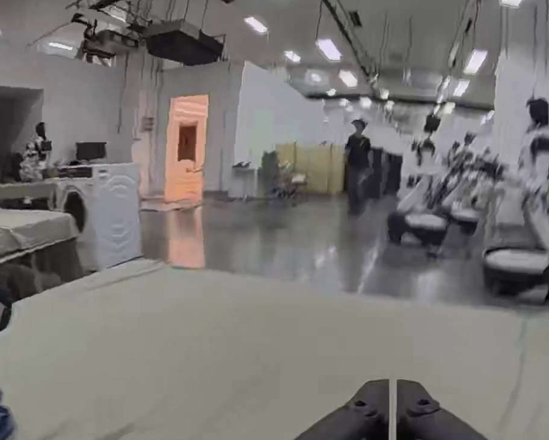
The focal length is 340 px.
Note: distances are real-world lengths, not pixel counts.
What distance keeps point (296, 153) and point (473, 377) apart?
7672 millimetres

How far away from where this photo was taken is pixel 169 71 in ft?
25.916

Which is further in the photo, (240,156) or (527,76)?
(240,156)

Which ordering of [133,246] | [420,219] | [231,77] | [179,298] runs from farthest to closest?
1. [231,77]
2. [420,219]
3. [133,246]
4. [179,298]

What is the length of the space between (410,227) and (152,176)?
667.5 cm

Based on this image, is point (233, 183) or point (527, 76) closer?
point (527, 76)

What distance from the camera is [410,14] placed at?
660.7cm

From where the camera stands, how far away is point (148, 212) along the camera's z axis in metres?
5.923

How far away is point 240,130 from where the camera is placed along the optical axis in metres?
7.356

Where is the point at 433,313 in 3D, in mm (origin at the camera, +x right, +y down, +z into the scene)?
(457, 280, 897)

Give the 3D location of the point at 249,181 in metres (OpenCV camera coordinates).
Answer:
(-0.548, -0.817, 7.433)

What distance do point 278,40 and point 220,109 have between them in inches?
88.40

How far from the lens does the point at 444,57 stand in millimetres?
6917

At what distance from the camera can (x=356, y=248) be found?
3640 mm

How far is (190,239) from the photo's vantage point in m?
4.024

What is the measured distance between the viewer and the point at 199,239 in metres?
4.096

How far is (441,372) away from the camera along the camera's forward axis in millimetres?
601

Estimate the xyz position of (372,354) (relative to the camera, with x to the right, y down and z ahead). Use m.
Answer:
(0.207, 0.304, 0.703)

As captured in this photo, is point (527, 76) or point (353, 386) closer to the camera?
point (353, 386)

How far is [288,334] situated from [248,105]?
7176mm

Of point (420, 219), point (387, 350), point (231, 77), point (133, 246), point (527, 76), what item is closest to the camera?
point (387, 350)

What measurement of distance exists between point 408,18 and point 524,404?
8418 mm

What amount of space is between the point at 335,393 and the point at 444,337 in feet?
1.201
